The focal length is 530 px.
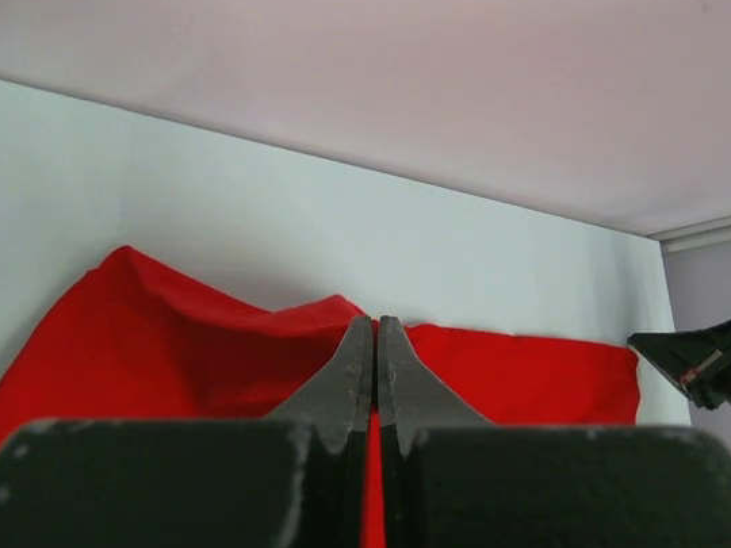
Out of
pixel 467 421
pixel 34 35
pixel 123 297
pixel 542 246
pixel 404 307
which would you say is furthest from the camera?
pixel 542 246

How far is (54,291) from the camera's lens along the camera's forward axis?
0.251 meters

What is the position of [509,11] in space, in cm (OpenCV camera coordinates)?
(6.3, -11.5, 22.9)

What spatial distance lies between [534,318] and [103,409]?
376mm

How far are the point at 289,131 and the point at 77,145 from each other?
11.9cm

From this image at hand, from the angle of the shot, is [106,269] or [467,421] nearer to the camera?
[467,421]

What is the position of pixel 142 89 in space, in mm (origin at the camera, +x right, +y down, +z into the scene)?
(-114, -95, 274)

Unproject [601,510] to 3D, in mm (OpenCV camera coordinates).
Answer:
(14, 14, 32)

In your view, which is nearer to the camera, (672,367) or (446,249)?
(446,249)

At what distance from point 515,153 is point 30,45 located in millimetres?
303

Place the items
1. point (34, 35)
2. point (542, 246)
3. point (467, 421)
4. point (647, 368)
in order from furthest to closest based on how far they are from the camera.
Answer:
point (647, 368) → point (542, 246) → point (34, 35) → point (467, 421)

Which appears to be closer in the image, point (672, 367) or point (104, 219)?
point (104, 219)

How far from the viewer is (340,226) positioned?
0.369 meters

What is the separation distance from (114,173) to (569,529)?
11.51 inches

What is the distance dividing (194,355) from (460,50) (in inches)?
8.09

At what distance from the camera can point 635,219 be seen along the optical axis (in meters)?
0.634

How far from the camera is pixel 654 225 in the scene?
0.681 metres

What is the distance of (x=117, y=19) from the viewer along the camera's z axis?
22.0 cm

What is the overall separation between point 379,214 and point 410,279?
54mm

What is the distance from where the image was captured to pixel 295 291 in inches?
13.24

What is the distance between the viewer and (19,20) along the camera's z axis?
21.7 centimetres

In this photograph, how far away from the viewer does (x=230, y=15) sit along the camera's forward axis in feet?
0.723

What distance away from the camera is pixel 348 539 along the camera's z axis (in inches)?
2.54
